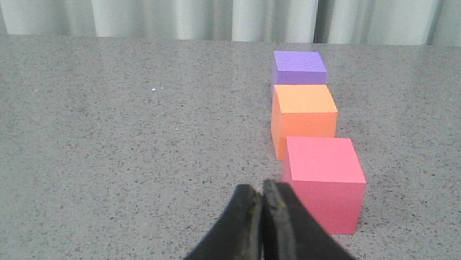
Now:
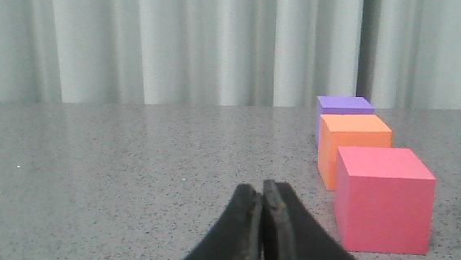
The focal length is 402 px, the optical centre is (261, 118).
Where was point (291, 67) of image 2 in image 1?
[250, 1]
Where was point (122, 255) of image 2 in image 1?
[91, 245]
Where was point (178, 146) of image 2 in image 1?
[136, 102]
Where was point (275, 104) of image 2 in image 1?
[234, 39]
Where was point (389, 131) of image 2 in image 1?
[336, 110]
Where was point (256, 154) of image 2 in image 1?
[213, 112]
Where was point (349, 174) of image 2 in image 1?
[293, 177]
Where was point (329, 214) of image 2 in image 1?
hidden
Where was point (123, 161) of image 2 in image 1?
[81, 125]
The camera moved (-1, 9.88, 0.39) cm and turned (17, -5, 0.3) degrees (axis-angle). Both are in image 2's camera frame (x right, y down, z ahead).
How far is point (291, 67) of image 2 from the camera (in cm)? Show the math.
Match in image 1: (250, 1)
Lens distortion: small
With the camera's turn undone = (250, 1) rotated by (-17, 5, -0.3) degrees = (285, 123)
Parallax in y = 123 - 67 = 56 px
Pixels from centre = 123 - 118 = 5 px
Depth = (focal length * move down - pixels from centre * move ahead) / parallax = (402 * 9.88 - 5 * 0.39) / 56 = (3971.76 - 1.95) / 56 = 3969.81 / 56 = 70.9 cm
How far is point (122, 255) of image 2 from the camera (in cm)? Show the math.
Match in image 1: (91, 245)
Lens distortion: small
With the camera's turn undone = (91, 245) rotated by (-17, 5, -0.3) degrees = (110, 388)
Parallax in y = 388 - 255 = 133 px
Pixels from centre = 388 - 118 = 270 px
Depth = (focal length * move down - pixels from centre * move ahead) / parallax = (402 * 9.88 - 270 * 0.39) / 133 = (3971.76 - 105.3) / 133 = 3866.46 / 133 = 29.1 cm
